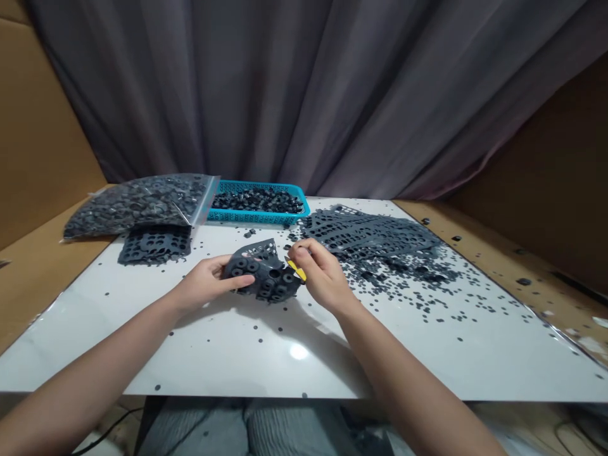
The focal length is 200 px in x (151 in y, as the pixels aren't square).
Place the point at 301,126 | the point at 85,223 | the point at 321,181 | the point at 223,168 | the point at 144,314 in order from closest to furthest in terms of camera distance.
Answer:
the point at 144,314 → the point at 85,223 → the point at 301,126 → the point at 223,168 → the point at 321,181

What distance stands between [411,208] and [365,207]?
150 millimetres

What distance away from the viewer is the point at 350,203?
0.718 meters

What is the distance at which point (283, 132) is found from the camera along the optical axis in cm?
48.0

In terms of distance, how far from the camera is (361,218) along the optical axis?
2.049 feet

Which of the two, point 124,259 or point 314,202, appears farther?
point 314,202

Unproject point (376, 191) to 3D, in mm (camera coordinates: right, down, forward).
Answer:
(232, -163, 761)

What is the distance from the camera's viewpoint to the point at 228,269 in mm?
253

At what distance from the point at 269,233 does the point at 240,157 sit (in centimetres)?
31.3

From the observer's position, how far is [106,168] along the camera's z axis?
1.480 ft

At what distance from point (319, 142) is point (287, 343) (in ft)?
1.869

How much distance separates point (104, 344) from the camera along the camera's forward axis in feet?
0.547

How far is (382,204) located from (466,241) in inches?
9.24

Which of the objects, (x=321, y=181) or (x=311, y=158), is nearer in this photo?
(x=311, y=158)

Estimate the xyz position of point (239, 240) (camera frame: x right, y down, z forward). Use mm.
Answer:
(-147, 39, 439)

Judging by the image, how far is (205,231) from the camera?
1.423 feet

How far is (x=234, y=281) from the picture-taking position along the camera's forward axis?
0.777ft

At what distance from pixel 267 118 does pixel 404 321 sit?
59.5 cm

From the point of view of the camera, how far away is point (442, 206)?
81.6 centimetres

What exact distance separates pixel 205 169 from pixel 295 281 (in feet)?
1.666

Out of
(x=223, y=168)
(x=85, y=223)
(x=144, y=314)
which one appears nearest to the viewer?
(x=144, y=314)

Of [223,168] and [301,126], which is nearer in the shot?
[301,126]

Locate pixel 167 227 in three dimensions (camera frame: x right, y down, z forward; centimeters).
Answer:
(-28.9, -0.1, 36.7)
